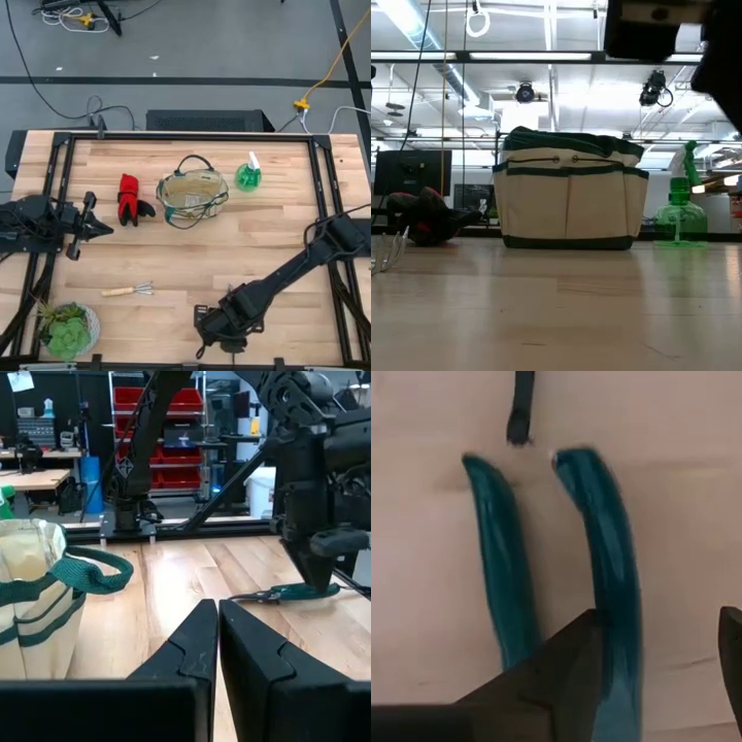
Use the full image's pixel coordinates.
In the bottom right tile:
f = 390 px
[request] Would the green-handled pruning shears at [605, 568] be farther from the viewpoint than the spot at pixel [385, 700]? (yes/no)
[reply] no
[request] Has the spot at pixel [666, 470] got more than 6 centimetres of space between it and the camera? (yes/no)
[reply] yes
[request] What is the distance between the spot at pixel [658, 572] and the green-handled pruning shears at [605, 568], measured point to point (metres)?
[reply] about 0.030 metres
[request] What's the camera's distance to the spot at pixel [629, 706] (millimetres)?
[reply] about 119 millimetres
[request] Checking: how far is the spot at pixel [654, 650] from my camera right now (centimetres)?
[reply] about 13.6 centimetres
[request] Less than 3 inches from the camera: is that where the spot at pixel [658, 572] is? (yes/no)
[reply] no
